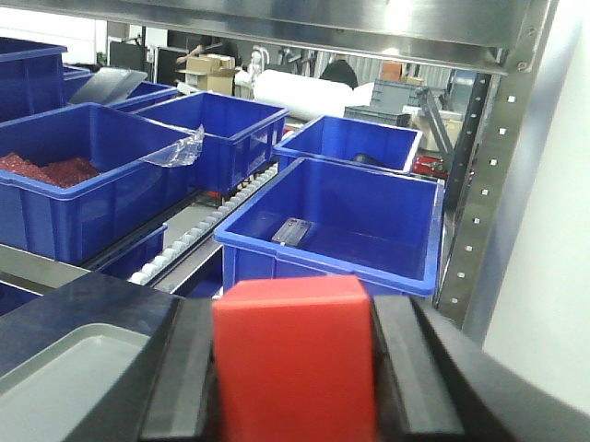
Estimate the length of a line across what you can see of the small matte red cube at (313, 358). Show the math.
Physical size: about 3.0 cm
Endpoints: (215, 362), (374, 357)
Apparent size = sqrt((374 - 215)^2 + (362 - 357)^2) = 159 px
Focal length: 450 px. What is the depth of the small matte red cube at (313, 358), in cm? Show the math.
Depth = focal length * physical size / apparent size = 450 * 3.0 / 159 = 8.5 cm
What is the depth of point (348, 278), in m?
0.100
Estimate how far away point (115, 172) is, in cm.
91.4
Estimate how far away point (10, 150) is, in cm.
104.0
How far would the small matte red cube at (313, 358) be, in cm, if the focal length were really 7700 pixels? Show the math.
Depth = focal length * physical size / apparent size = 7700 * 3.0 / 159 = 145.3 cm
